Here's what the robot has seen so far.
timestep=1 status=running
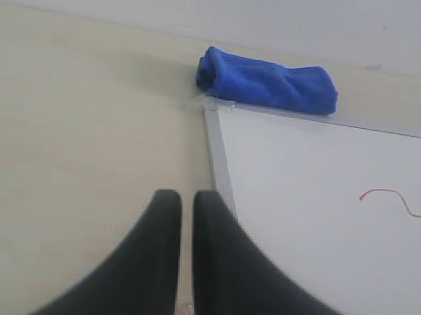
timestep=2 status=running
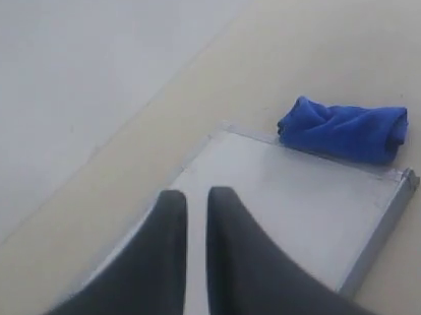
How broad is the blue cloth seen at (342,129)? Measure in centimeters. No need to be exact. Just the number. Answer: 7
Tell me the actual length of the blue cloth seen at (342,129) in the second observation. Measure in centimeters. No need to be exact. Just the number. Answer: 16
